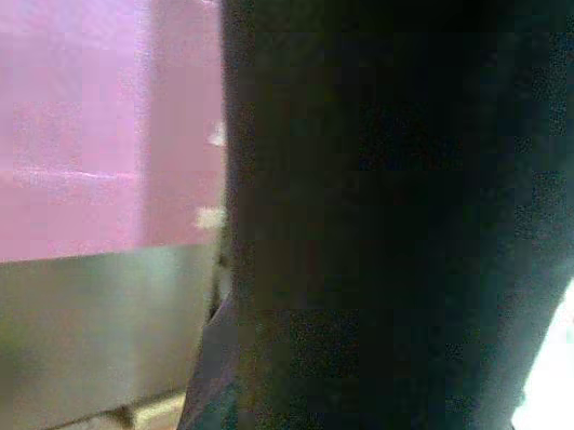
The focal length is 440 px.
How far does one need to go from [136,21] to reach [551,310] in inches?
20.72

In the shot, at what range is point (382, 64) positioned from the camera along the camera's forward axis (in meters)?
0.050

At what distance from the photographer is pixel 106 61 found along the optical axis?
494mm

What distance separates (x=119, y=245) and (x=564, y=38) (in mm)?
627

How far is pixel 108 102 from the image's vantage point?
20.29 inches

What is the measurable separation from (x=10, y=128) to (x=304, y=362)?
53.5cm

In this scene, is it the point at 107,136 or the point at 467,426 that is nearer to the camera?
the point at 467,426

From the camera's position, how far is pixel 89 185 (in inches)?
21.73

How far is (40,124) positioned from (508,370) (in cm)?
54.7

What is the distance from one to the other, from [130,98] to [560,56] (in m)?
0.537

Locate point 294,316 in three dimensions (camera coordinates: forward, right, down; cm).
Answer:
(6.1, 0.1, 1.4)

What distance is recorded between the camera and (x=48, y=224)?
1.817 ft

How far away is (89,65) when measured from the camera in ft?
1.601

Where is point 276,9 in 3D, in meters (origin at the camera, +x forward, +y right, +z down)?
(0.051, -0.001, -0.024)

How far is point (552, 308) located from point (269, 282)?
40 mm

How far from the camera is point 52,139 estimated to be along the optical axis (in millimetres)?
508

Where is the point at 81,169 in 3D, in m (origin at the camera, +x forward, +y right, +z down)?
(0.538, -0.251, -0.056)

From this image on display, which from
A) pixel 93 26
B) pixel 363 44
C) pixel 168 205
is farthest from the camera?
pixel 168 205

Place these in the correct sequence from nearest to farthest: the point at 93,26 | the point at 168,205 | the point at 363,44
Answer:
1. the point at 363,44
2. the point at 93,26
3. the point at 168,205

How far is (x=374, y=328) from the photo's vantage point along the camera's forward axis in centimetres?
5.9

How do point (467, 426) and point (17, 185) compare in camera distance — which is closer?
point (467, 426)

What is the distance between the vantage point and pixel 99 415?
819 millimetres
